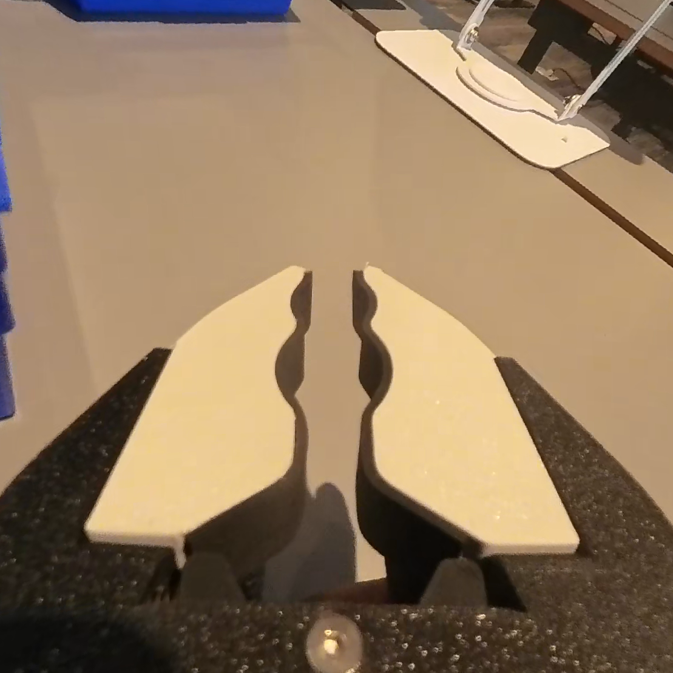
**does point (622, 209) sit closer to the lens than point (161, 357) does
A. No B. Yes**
A

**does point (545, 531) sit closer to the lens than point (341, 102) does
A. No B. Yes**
B

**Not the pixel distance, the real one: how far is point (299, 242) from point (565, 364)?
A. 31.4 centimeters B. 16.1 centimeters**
B

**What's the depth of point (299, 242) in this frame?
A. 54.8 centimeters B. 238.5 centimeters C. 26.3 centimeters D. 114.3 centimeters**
C

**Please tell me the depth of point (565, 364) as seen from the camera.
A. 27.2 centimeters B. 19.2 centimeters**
A

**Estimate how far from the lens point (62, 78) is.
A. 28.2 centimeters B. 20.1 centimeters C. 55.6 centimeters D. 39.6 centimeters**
A

